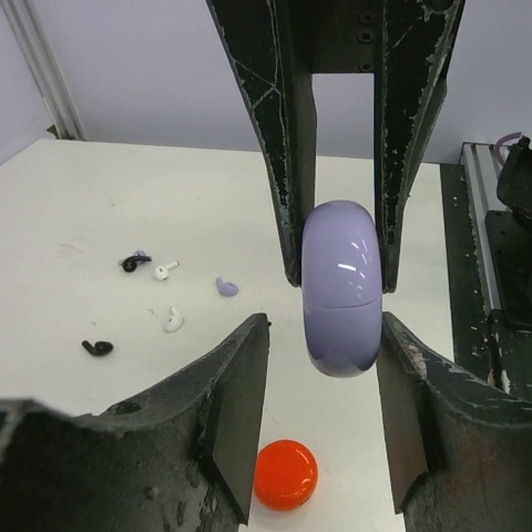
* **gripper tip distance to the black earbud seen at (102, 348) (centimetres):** 33.7
